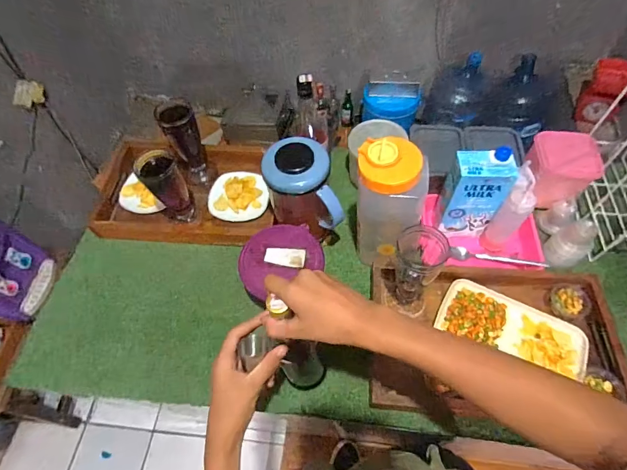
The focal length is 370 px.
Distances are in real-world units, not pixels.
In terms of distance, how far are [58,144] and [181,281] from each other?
1.56 meters

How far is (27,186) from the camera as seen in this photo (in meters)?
1.71

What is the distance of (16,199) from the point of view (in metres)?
1.67

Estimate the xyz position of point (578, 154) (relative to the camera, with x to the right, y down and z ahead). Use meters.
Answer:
(0.510, -0.155, 0.705)

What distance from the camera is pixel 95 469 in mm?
1513

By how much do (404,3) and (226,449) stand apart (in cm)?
186.0

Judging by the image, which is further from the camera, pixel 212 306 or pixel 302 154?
pixel 212 306

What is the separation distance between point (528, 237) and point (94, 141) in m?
2.11

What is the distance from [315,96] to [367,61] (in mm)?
326

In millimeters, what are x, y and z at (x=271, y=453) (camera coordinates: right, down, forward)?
(-166, 873, 1465)

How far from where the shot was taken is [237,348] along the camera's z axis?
45.1cm

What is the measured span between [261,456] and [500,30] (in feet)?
6.84

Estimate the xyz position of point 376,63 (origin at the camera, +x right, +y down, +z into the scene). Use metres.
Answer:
(0.315, -0.860, 1.844)

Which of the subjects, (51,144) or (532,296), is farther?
(51,144)

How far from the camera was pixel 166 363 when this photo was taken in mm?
677

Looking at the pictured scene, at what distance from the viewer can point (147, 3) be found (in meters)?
1.86

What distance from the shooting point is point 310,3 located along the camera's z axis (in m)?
1.74

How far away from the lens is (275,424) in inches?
59.23

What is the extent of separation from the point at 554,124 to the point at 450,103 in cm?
47.9

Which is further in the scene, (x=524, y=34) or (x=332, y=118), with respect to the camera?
(x=332, y=118)

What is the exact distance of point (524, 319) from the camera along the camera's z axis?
661mm

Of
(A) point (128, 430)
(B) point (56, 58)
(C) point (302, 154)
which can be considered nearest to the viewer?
(C) point (302, 154)

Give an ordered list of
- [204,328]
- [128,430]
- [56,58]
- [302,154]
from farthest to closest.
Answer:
1. [56,58]
2. [128,430]
3. [204,328]
4. [302,154]
